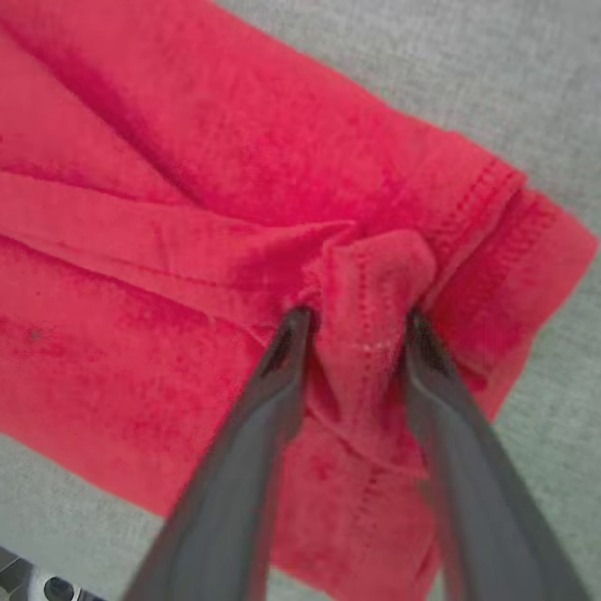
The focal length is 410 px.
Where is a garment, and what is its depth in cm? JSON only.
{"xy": [66, 209], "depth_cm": 10.9}
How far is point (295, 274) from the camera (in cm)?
10.4
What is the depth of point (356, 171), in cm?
10.3
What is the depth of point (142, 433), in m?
0.12
